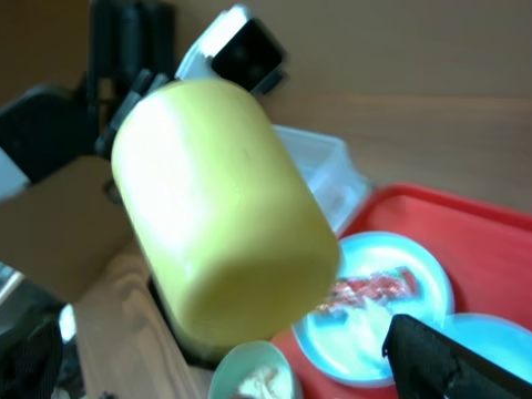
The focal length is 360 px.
The side of the gripper that the plate at (377, 251) is on is the right.
The side of the gripper that the tray at (508, 253) is on is the right.
The fingertips would draw even with the plate at (377, 251) after a forward move of 12.6 inches.
